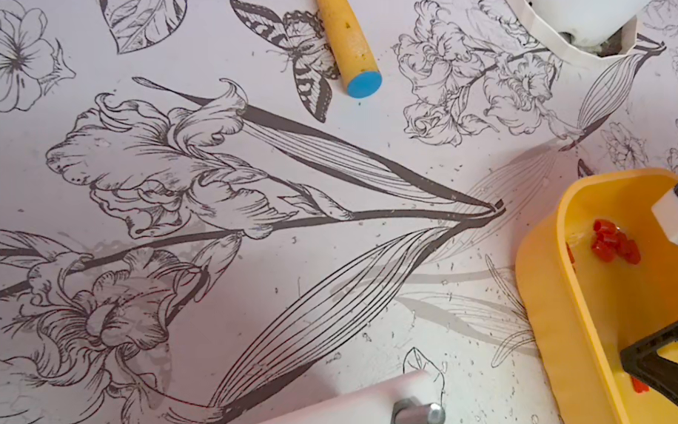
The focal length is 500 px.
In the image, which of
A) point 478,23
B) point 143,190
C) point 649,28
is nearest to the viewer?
point 143,190

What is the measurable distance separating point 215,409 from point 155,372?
3.3 centimetres

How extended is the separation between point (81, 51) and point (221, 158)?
0.299 feet

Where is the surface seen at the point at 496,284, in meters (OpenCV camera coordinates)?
(0.109, 0.047, 0.330)

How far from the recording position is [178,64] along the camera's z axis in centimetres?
32.5

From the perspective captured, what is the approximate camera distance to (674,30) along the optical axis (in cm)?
53.8

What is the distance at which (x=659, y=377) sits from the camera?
0.30 m

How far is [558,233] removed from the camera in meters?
0.28

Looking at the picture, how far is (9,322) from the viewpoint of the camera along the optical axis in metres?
0.25

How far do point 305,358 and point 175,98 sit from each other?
0.16 m

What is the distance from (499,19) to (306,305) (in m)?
0.31

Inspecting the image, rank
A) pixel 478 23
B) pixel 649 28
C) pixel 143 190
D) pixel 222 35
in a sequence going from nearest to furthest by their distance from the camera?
pixel 143 190 < pixel 222 35 < pixel 478 23 < pixel 649 28

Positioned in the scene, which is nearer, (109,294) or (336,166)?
(109,294)

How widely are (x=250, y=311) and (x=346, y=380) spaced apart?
6.3 cm

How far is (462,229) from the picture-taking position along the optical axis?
13.39 inches

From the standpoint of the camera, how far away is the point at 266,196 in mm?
308

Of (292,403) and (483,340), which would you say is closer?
(292,403)

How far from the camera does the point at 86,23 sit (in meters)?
0.32

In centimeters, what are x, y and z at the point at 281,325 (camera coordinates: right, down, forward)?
(-2.9, 5.9, 28.1)

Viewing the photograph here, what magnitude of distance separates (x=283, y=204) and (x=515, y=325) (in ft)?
0.56

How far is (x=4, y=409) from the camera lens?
23.6 cm

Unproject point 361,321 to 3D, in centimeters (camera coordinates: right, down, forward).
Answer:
(1.5, 6.1, 29.4)

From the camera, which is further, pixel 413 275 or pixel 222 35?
pixel 222 35
